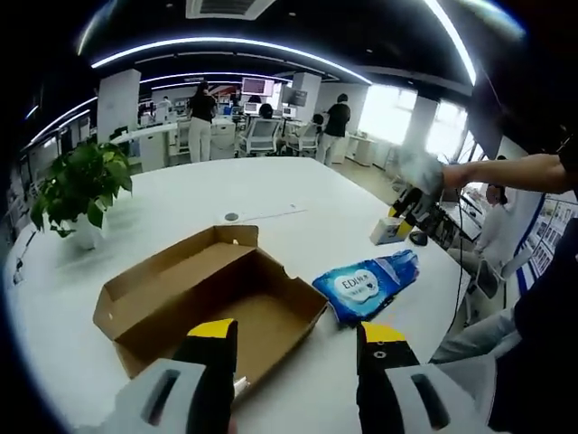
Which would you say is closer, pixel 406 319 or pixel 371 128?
pixel 406 319

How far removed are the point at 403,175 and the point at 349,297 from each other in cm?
26.0

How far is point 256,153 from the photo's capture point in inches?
99.86

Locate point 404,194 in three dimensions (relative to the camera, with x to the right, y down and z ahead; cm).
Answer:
(24.2, -9.2, 37.7)

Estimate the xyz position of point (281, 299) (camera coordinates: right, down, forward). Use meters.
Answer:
(-0.030, 0.117, 0.334)

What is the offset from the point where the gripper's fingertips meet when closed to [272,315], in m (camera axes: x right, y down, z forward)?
(-0.043, 0.091, 0.193)

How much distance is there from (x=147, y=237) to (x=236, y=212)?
0.280 meters

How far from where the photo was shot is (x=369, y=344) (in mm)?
80

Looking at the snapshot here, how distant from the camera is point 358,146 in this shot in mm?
4034

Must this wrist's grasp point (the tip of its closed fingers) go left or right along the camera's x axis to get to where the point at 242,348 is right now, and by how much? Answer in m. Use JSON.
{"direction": "left", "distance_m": 0.086}

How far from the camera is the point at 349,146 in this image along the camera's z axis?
413.2 cm

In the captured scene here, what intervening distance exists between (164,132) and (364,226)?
10.232ft

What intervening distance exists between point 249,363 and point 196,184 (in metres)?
0.669

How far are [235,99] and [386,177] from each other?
5.128 metres

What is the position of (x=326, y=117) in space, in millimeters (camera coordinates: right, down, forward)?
(486, -1981, 2745)

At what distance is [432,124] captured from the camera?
284.4 centimetres

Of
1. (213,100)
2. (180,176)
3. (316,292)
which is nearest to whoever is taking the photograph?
(316,292)

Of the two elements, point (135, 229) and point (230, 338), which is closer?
point (230, 338)

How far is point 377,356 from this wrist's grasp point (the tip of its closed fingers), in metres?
0.068

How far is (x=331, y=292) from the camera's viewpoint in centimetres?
33.9

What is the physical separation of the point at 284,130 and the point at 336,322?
11.801 feet

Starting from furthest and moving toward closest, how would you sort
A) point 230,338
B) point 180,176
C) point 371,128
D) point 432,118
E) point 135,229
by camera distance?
point 371,128 → point 432,118 → point 180,176 → point 135,229 → point 230,338

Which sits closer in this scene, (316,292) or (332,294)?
(316,292)

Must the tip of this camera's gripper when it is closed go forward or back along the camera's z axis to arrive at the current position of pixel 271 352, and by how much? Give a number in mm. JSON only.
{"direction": "forward", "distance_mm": 137}

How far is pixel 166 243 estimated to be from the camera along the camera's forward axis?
1.310ft

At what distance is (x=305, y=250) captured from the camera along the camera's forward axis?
481 mm

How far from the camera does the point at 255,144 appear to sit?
2400mm
